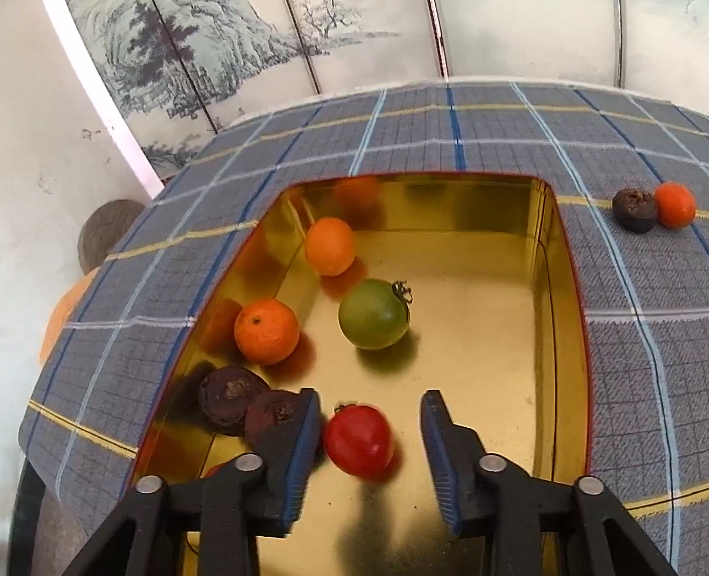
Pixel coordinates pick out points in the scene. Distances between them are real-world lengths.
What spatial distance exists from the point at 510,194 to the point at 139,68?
156.9 centimetres

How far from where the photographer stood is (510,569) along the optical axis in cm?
3.9

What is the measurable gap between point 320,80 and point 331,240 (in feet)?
3.472

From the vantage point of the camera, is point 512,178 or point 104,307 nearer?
point 512,178

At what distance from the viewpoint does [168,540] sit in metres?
0.052

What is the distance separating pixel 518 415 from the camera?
0.451ft

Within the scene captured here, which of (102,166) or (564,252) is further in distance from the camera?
(102,166)

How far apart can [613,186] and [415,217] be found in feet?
0.614

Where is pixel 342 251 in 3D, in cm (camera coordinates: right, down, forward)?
(-0.7, -2.3, 21.0)

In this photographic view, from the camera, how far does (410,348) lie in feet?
0.582

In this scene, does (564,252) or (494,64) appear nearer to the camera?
(564,252)

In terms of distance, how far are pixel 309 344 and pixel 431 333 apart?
0.071 metres

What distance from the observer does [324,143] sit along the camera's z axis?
1.275 feet

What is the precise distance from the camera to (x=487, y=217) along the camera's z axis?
204mm

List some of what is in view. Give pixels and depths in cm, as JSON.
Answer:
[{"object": "green tomato", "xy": [373, 313], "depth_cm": 16.2}, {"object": "gold-lined red toffee tin", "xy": [559, 290], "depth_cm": 14.4}, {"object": "red tomato", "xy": [358, 440], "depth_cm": 12.1}]

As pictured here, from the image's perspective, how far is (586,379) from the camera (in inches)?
3.68

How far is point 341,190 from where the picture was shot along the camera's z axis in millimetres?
221

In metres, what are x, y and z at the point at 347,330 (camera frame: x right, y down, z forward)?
(-0.004, 0.021, 0.169)
